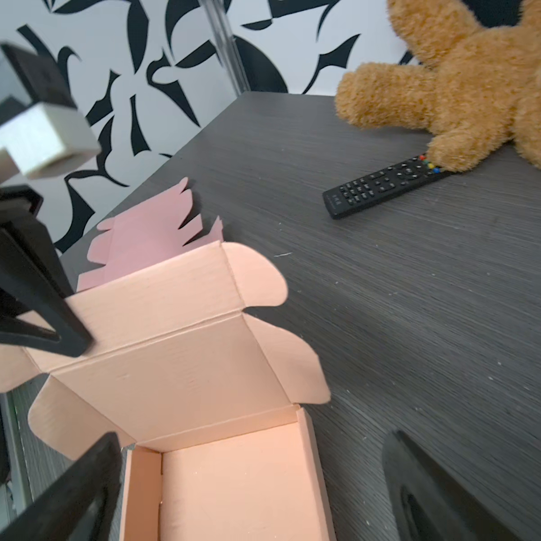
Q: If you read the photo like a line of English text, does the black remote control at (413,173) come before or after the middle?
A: After.
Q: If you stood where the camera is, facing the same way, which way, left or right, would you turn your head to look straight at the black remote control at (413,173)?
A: Right.
